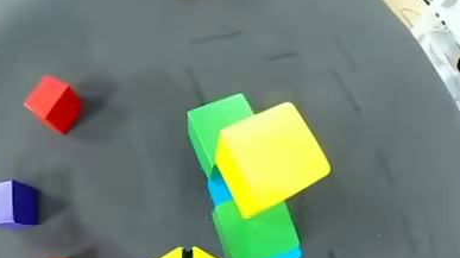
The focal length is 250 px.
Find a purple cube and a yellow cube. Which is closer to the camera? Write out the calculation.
Purple cube: pixel (11, 200), depth ≈ 13.1 cm
Yellow cube: pixel (269, 156), depth ≈ 7.9 cm
Compare the depths: 7.9 < 13.1
Closer to the camera: yellow cube
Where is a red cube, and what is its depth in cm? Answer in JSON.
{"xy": [52, 101], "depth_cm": 15.4}
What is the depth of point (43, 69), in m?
0.200
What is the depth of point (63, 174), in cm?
16.9
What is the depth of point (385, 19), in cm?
23.2
